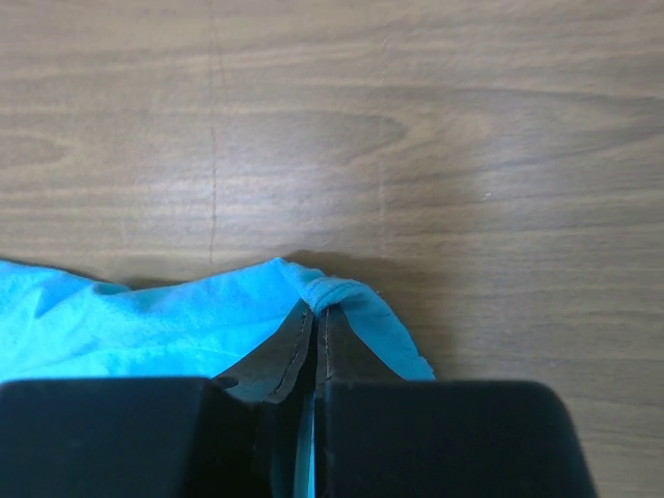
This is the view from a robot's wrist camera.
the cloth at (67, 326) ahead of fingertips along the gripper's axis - 15 mm
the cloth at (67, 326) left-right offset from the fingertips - Left 119 mm
